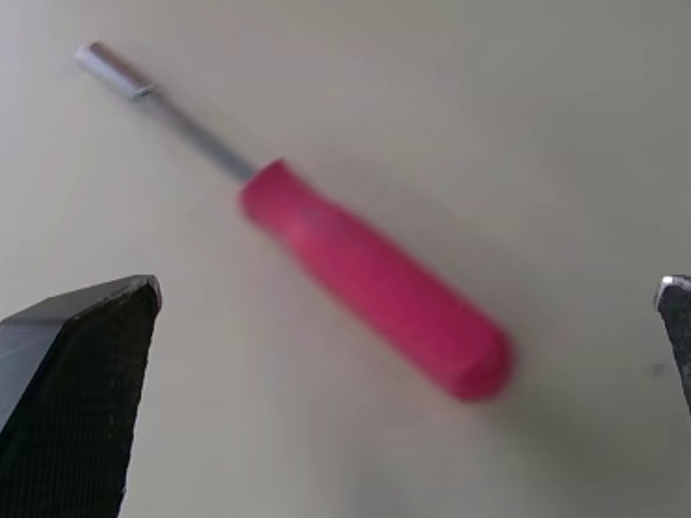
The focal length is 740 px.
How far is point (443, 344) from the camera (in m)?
0.169
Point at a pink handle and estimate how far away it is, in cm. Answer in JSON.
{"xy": [439, 329], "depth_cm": 17.1}
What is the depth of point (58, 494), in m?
0.068
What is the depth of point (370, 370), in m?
0.188
